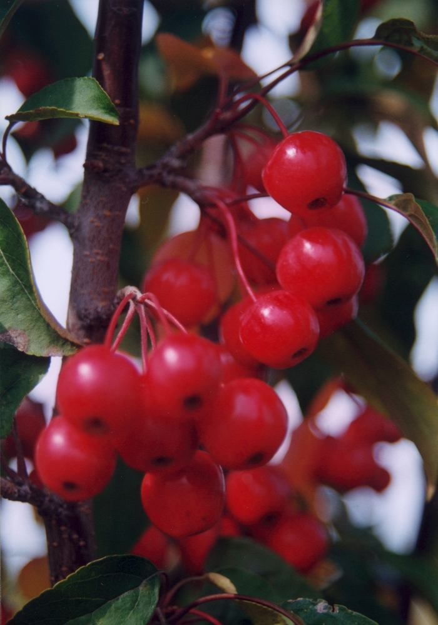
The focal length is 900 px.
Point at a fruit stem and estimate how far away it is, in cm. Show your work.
Pixel: (235, 245)
Edge pixels: (219, 199), (253, 300)
Span in the image = sqrt((253 - 219)**2 + (300 - 199)**2) = 107 px
True span ~ 1.8 cm
Distance = focal length * true span / span in the image = 900 * 1.8 / 107 = 15.1 cm
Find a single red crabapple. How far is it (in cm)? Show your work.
Pixel: (244, 424)
Edge pixels: (223, 467), (264, 382)
Span in the image = sqrt((264 - 223)**2 + (467 - 382)**2) = 94 px
True span ~ 1.3 cm
Distance = focal length * true span / span in the image = 900 * 1.3 / 94 = 12.4 cm
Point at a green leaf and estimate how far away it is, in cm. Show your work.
Pixel: (69, 102)
Edge pixels: (6, 117), (110, 100)
Span in the image = sqrt((110 - 6)**2 + (117 - 100)**2) = 105 px
True span ~ 1.6 cm
Distance = focal length * true span / span in the image = 900 * 1.6 / 105 = 13.7 cm
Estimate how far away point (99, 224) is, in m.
0.152
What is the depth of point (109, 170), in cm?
15.2
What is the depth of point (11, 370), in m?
0.139
